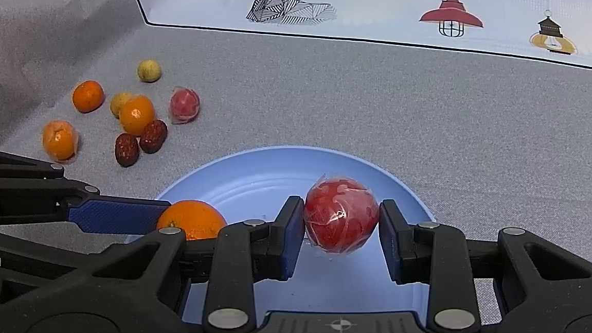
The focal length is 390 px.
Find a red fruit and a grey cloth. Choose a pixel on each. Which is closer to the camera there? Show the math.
Red fruit: pixel (342, 216), depth: about 13.4 cm
Grey cloth: pixel (500, 133), depth: about 32.0 cm
Compare the depths: 13.4 < 32.0
Closer: red fruit
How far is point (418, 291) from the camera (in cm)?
20.6
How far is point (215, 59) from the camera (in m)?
0.43
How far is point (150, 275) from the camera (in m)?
0.07
